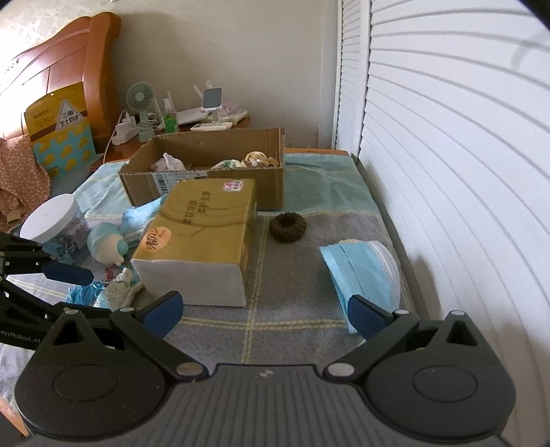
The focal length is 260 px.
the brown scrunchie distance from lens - 28 cm
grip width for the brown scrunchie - 4 cm
